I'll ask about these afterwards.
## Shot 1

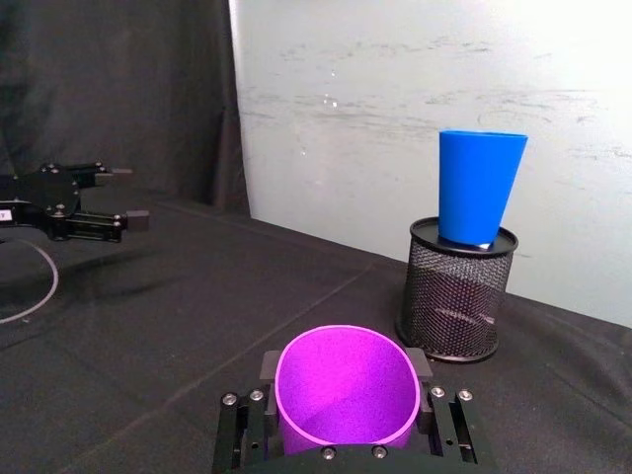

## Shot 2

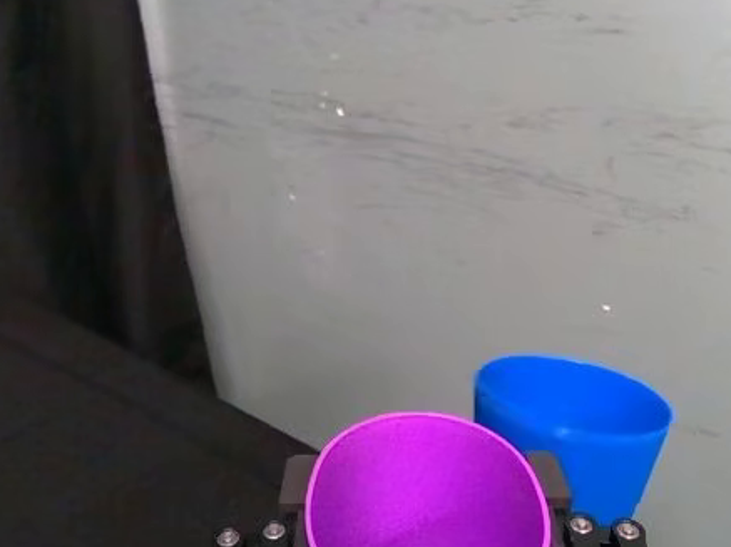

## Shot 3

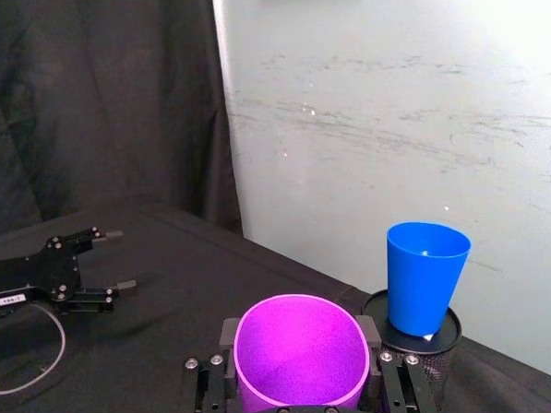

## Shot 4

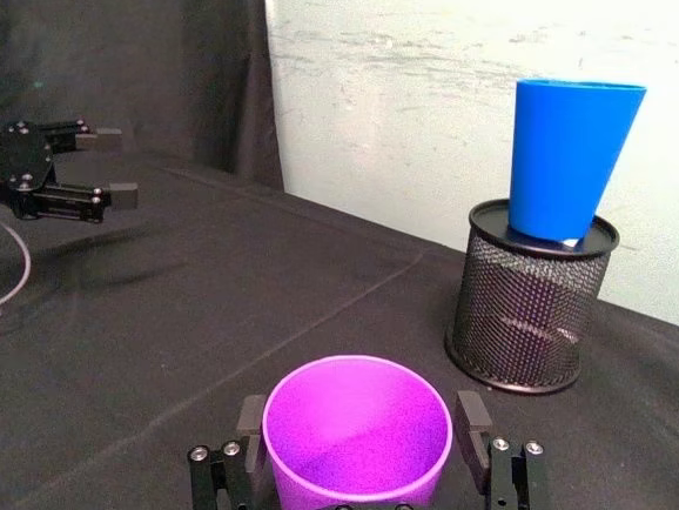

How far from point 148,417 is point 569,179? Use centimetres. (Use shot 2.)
40
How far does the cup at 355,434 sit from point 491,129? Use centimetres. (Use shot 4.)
62
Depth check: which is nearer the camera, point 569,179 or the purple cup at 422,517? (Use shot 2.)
purple cup at 422,517
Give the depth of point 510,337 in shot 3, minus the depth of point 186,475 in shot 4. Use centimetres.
44
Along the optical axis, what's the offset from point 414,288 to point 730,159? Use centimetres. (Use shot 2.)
-25
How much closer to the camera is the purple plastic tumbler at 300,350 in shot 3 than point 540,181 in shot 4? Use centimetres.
8
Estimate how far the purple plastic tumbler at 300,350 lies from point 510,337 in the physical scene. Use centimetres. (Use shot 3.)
67
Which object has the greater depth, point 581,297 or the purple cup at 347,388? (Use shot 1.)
point 581,297
